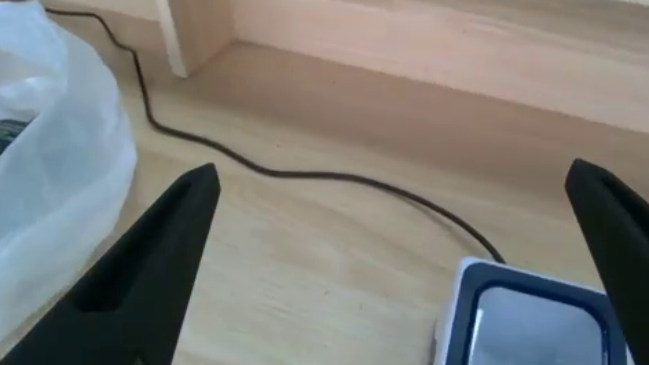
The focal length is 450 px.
Prompt: Compared with the bag near x=48, y=196, is the spot at pixel x=272, y=22 closer to the camera?
Response: no

Prompt: Next: the spot at pixel x=360, y=261 or the spot at pixel x=420, y=204, which is closer to the camera?
Response: the spot at pixel x=360, y=261

Prompt: How far is the bag near x=48, y=196 to the spot at pixel x=85, y=243? A rough figure will do.
Response: 5 cm

Prompt: Let me know the depth of the spot at pixel x=238, y=189. A rough figure will do.
Response: 39 cm

Prompt: Which is further off, the spot at pixel x=303, y=51 or the spot at pixel x=85, y=243?
Response: the spot at pixel x=303, y=51

Prompt: From this vantage point, how far off is the spot at pixel x=285, y=205? A rough figure will do.
Response: 38 cm

